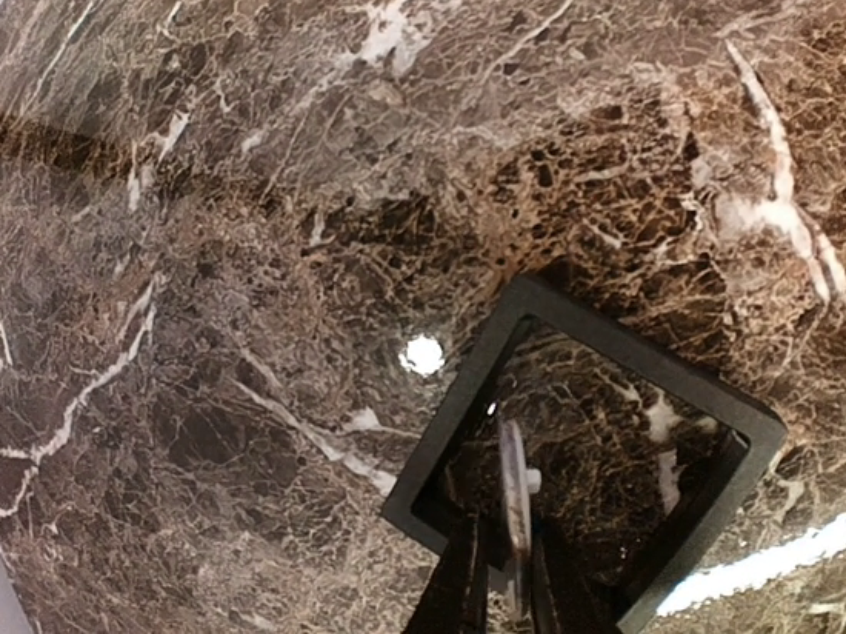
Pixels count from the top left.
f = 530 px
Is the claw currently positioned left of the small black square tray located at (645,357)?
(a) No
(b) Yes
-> (b)
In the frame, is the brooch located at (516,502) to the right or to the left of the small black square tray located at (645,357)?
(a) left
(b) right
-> (a)
